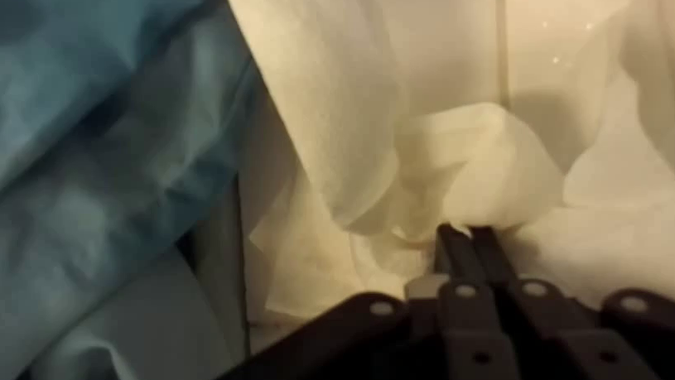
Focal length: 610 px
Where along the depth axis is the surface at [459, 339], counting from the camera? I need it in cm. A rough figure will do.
Roughly 10 cm
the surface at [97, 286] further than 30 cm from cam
No
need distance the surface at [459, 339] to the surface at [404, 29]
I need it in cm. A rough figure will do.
Roughly 10 cm
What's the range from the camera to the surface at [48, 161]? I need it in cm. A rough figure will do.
Roughly 14 cm
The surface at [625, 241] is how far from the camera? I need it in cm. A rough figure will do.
Roughly 14 cm
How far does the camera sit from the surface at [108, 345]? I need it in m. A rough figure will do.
Roughly 0.14 m
